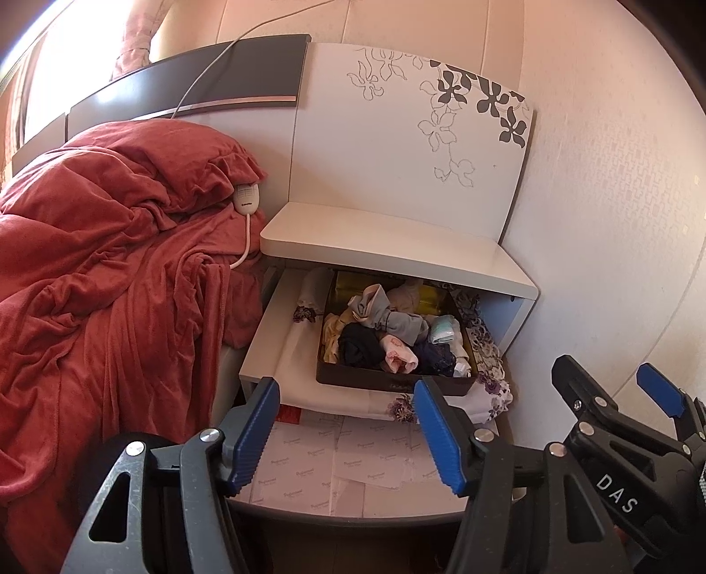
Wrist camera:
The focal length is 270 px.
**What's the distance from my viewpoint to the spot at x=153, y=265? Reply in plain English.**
29.8 cm.

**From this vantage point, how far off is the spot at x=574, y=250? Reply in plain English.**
37.7 cm.

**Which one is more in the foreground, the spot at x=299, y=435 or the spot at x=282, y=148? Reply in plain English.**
The spot at x=299, y=435, it seems.

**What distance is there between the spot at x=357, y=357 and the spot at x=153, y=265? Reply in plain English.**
Roughly 32.6 cm in a straight line.

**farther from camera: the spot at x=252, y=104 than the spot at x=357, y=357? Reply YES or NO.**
YES

